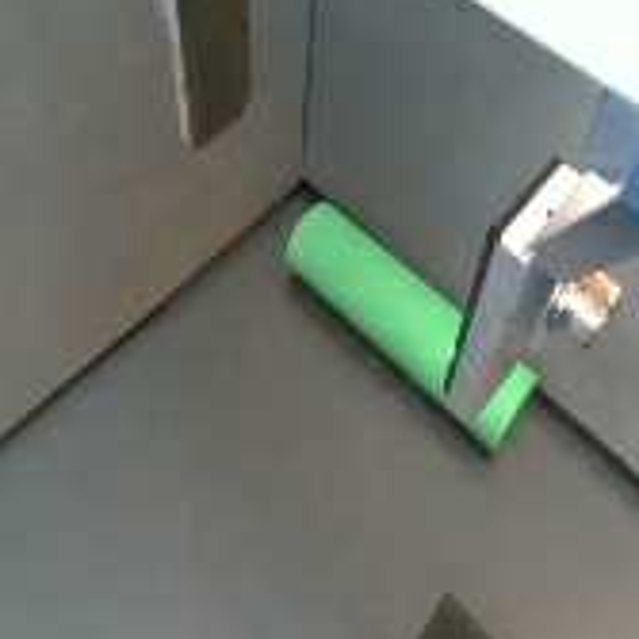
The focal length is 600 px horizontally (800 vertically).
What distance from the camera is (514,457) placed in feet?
1.072

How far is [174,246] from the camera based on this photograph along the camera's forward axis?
0.364m

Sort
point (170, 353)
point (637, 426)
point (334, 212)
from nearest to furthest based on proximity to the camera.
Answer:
point (637, 426), point (170, 353), point (334, 212)

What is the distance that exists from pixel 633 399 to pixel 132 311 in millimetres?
277

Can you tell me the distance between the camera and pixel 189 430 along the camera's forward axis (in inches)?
12.79

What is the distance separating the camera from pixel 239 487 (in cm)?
31.0

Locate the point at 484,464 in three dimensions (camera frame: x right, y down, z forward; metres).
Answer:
(0.088, 0.059, 0.324)

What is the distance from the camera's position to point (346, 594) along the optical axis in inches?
11.20

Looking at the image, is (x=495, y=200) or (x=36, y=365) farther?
(x=495, y=200)

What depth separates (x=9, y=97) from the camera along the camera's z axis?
0.310 meters

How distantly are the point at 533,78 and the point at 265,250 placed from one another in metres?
0.177

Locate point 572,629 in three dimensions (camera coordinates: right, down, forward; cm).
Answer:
(11.9, 11.0, 28.2)

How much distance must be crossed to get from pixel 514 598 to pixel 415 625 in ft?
0.164

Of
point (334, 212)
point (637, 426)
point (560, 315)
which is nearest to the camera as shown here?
point (560, 315)

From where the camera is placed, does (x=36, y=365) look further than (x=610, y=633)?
Yes

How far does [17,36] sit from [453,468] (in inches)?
11.35

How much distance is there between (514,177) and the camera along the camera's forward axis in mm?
351

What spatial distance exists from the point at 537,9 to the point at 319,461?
264mm

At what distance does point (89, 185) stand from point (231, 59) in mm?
186

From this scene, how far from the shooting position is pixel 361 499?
0.310 metres

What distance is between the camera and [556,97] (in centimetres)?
34.4

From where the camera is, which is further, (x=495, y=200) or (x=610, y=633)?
(x=495, y=200)

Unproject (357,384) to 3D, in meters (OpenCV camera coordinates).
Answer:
(0.022, 0.028, 0.345)
